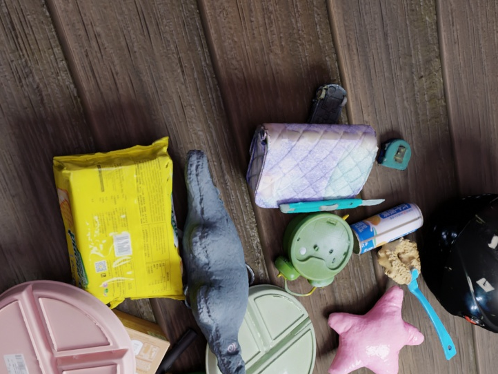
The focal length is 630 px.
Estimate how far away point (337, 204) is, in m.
1.02
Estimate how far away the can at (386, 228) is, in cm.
112.0
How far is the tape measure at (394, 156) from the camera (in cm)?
110.2
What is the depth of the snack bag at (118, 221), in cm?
89.0
